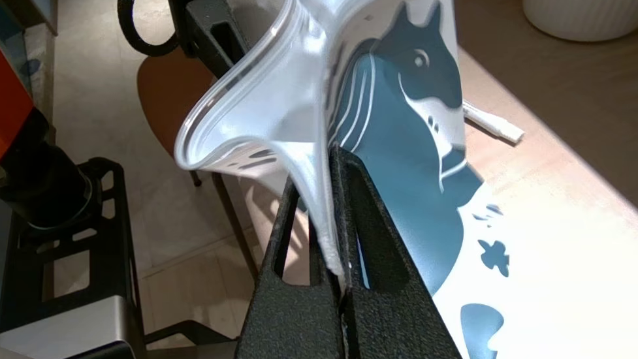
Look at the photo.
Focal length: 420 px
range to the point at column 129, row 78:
1.757 meters
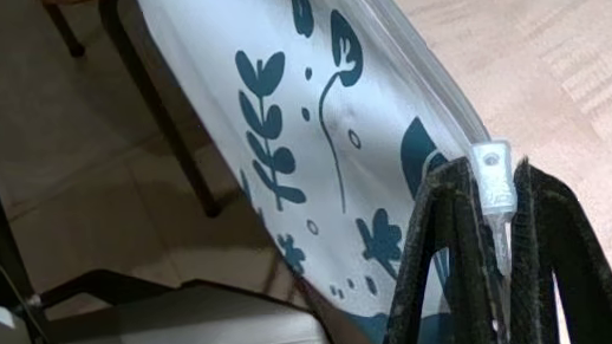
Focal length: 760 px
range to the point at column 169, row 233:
1.214 meters
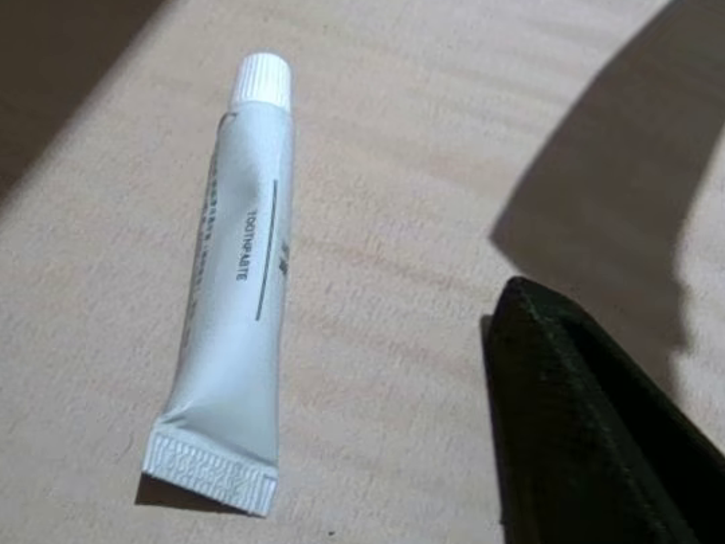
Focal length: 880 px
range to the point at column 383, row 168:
0.149 meters
